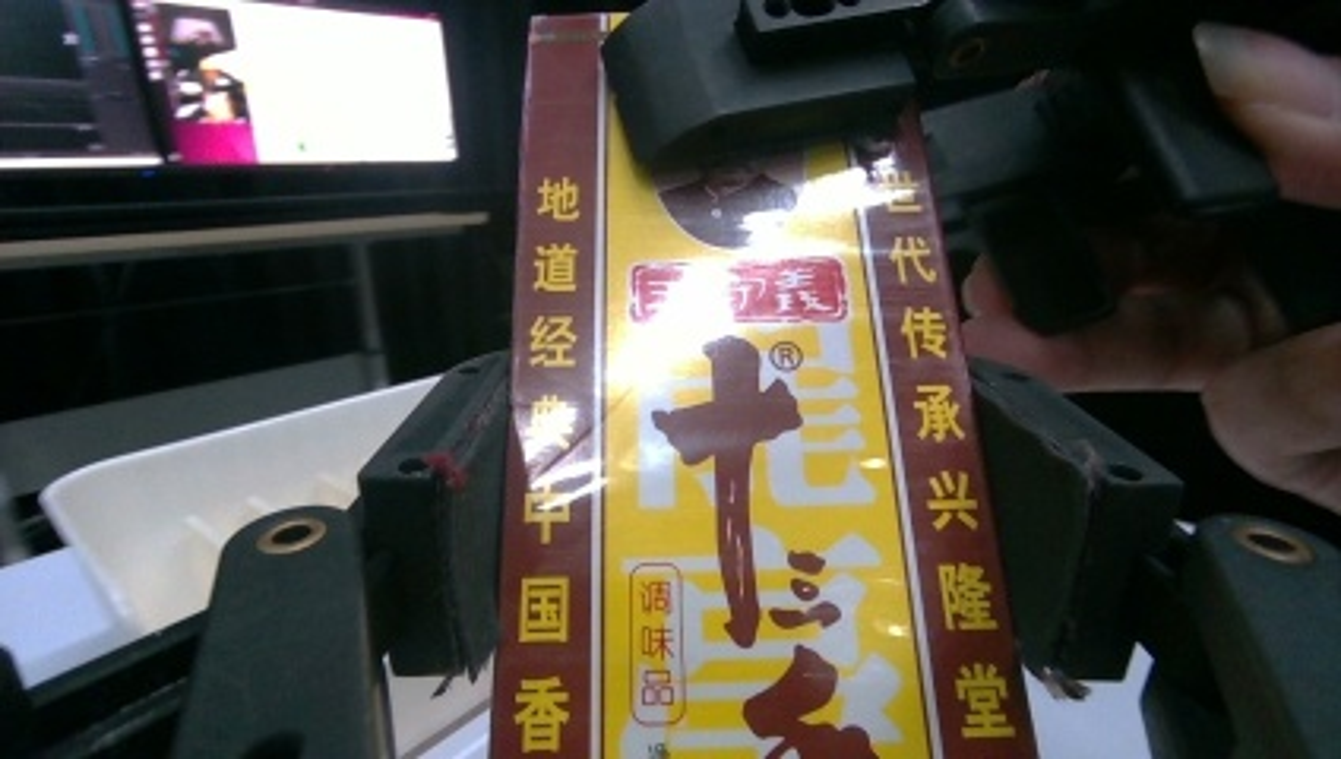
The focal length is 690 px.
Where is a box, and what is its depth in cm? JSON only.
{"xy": [757, 611], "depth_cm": 7.0}
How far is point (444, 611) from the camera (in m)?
0.066
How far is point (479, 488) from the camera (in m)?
0.070
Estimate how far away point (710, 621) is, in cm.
7.0
